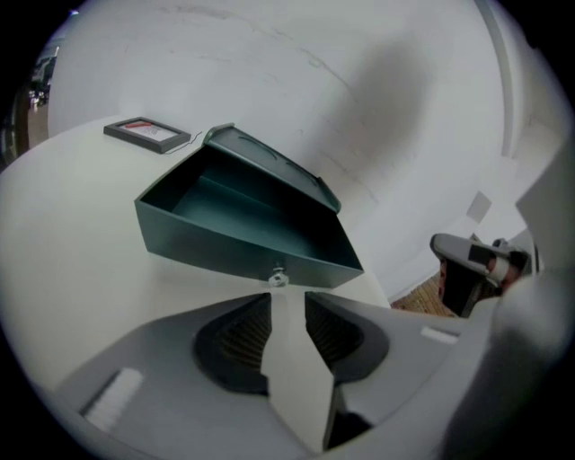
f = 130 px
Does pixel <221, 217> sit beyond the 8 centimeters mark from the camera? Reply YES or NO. YES.
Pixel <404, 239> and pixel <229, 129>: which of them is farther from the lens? Pixel <404, 239>.
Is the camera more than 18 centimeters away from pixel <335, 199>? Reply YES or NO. YES.
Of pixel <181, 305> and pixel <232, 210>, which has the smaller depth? Pixel <181, 305>.
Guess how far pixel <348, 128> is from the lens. 25.9 centimeters.
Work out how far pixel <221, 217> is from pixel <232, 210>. 2.5 centimeters.
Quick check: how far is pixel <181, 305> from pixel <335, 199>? 28.3 centimeters.
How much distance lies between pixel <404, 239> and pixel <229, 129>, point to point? 91.6 centimeters.
